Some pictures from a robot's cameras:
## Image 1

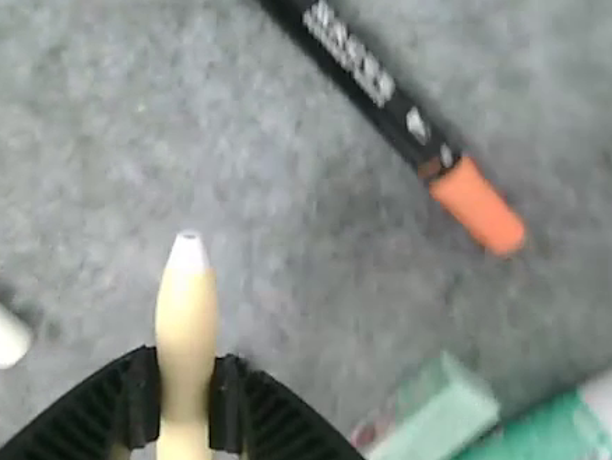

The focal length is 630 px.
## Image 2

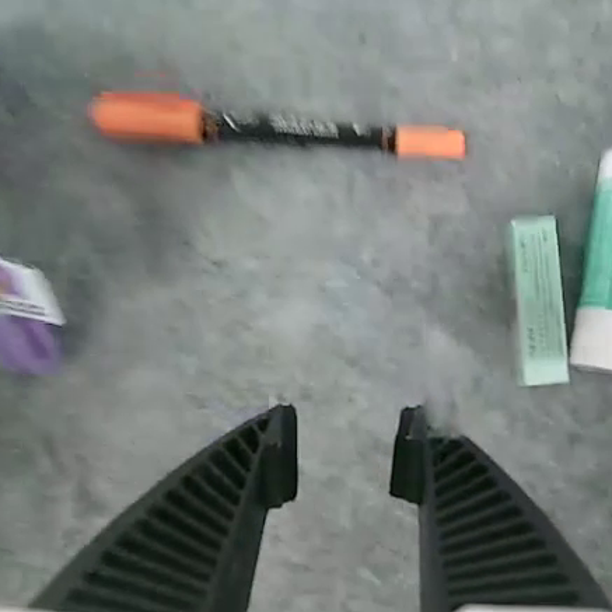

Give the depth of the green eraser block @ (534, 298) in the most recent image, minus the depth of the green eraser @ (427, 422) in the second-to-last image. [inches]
2.7 inches.
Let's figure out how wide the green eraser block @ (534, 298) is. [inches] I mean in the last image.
0.7 inches.
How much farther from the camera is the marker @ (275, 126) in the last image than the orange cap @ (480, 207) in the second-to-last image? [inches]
4.3 inches.
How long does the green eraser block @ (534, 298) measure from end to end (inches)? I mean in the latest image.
2.5 inches.
